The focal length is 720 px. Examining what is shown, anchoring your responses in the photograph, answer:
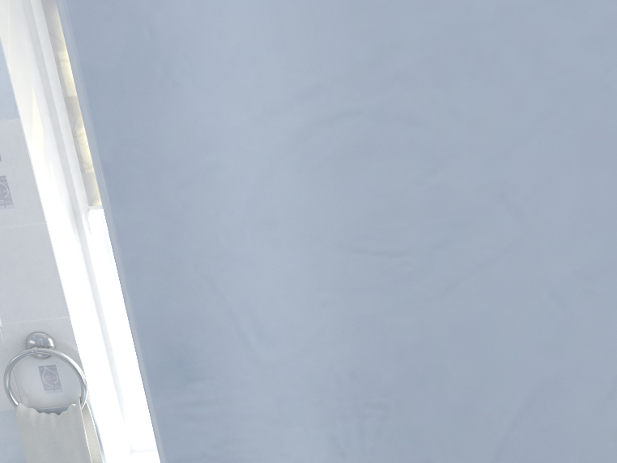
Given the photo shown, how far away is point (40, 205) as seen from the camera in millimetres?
2326

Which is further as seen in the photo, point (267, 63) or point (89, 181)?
point (89, 181)

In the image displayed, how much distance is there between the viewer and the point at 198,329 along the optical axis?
224 mm

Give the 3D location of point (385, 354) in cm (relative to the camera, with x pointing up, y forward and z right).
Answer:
(-4, 22, 2)

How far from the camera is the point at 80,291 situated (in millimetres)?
2527

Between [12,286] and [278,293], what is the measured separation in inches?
94.8

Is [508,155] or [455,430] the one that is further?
[455,430]

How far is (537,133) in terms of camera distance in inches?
7.8

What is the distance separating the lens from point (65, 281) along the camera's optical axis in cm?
242

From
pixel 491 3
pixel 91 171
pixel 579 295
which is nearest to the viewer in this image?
pixel 491 3

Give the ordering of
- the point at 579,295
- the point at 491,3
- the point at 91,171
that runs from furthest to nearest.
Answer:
the point at 91,171 → the point at 579,295 → the point at 491,3

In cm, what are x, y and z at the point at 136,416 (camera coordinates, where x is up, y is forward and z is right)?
(-71, 274, -66)

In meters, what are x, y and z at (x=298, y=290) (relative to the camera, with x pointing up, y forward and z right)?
(-0.02, 0.22, 0.00)

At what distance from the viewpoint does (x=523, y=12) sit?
7.5 inches

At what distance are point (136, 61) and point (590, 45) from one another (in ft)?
0.41

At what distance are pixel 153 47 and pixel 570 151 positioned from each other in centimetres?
12

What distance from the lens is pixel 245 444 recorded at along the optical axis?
9.2 inches

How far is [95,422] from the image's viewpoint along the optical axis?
8.33 feet

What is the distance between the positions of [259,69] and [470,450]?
0.45 ft

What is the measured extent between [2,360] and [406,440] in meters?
2.54

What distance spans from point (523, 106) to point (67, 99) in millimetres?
2392

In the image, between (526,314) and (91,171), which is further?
(91,171)

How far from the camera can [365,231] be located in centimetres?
21
